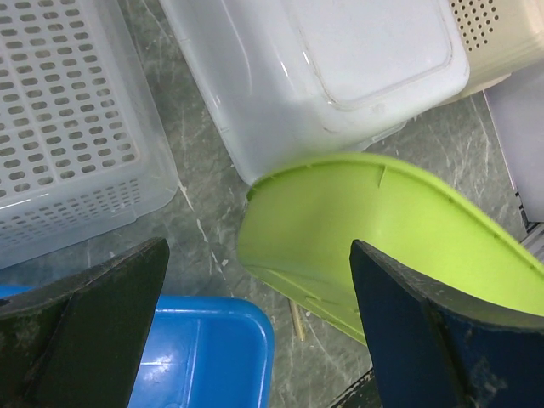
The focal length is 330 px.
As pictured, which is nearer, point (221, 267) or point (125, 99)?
point (125, 99)

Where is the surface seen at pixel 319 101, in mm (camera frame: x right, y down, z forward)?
(44, -96, 305)

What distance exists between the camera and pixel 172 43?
397mm

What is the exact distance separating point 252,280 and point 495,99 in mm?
623

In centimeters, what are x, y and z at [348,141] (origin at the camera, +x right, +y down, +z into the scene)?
(7.6, -6.3, 32.6)

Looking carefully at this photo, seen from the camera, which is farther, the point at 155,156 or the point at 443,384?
the point at 155,156

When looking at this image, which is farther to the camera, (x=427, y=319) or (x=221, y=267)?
(x=221, y=267)

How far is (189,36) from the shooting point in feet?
1.270

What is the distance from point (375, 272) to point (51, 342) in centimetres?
9.8

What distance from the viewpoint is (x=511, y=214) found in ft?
2.160

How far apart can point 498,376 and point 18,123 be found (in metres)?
0.314

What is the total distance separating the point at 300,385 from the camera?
1.483 ft

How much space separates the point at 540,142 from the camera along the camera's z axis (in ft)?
2.102

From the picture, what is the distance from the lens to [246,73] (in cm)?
33.1

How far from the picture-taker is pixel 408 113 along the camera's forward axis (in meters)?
0.361

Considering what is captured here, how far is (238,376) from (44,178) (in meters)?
0.250

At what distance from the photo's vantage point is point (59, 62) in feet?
0.855

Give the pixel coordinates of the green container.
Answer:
(374,221)
